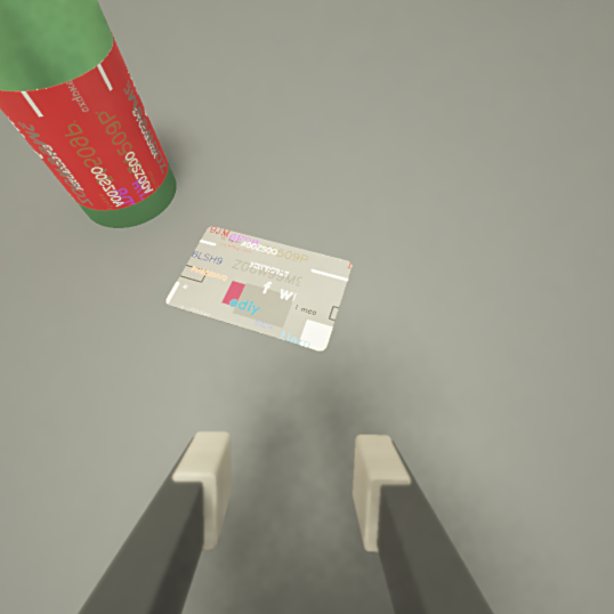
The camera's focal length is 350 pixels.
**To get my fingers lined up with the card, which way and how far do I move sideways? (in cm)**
left by 1.7 cm

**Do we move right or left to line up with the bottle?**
left

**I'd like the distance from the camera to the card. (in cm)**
18.6 cm

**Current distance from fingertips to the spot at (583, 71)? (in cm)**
35.5 cm

